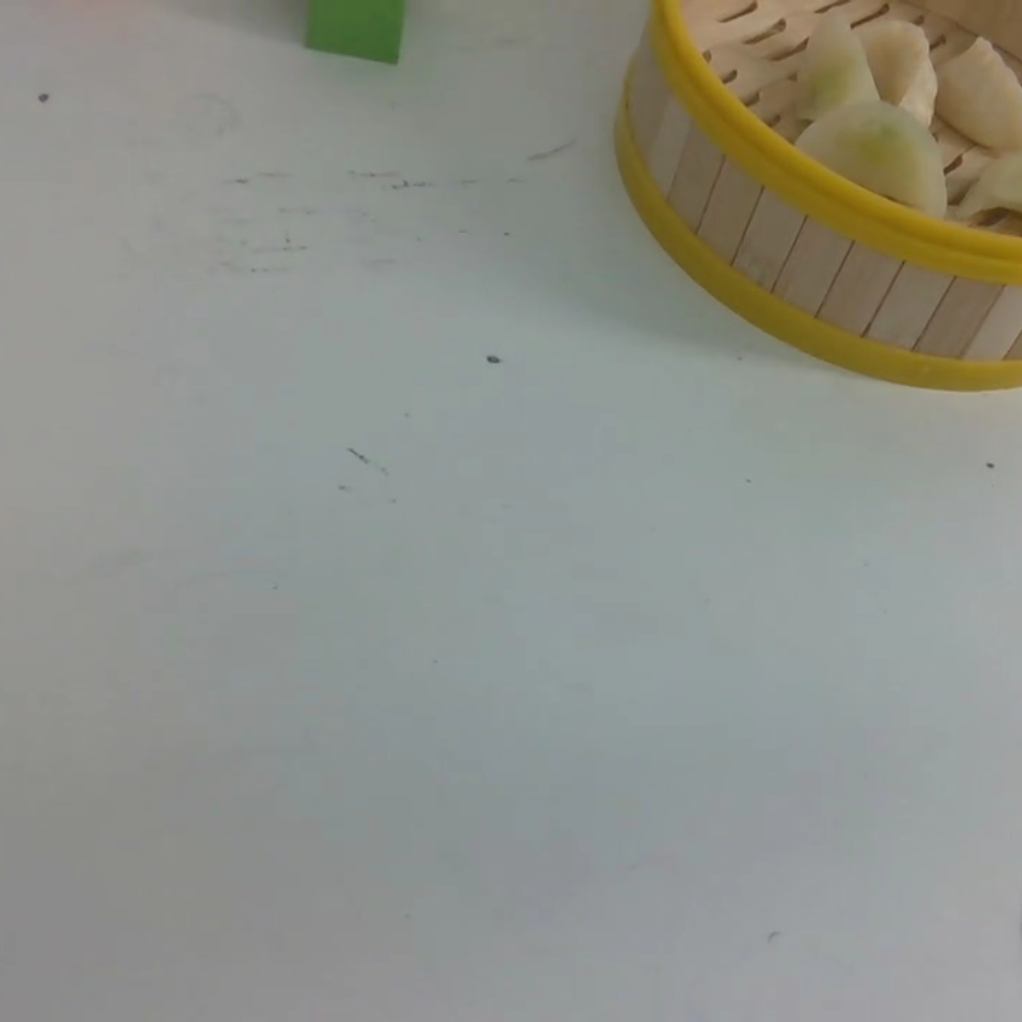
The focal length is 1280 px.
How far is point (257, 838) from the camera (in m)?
0.30
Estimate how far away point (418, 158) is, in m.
0.46
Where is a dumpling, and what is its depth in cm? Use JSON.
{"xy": [984, 108], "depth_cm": 50.5}
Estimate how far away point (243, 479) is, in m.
0.36
